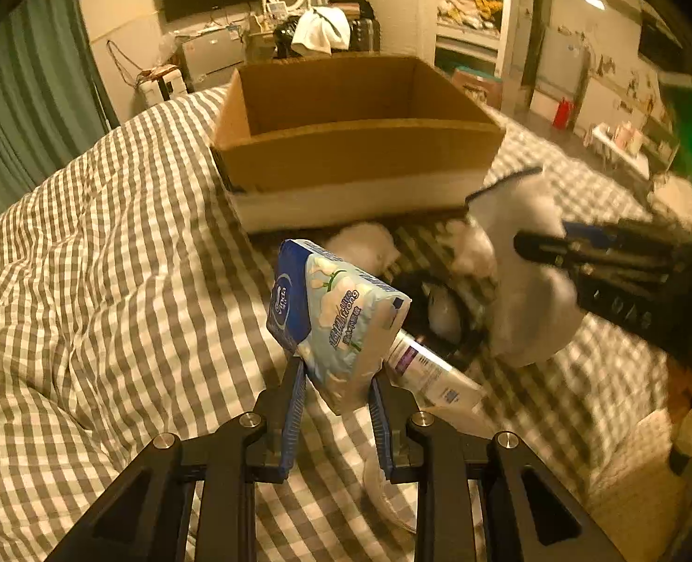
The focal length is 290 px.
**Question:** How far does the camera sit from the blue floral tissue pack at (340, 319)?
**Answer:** About 0.097 m.

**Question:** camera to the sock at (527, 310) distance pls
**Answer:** About 0.156 m.

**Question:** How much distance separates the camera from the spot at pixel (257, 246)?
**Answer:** About 0.240 m.

